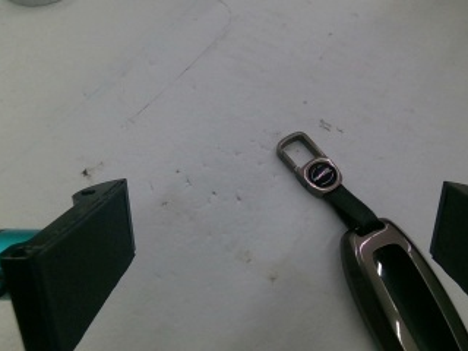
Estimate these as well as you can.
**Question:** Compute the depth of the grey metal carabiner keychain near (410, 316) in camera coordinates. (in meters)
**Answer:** about 0.140 m

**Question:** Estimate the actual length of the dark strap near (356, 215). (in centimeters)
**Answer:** about 2.8 cm

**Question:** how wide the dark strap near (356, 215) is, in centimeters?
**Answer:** about 1.3 cm

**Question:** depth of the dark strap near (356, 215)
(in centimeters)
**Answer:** about 16.2 cm

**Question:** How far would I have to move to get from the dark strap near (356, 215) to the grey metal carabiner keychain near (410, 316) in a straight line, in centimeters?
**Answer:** about 5.1 cm

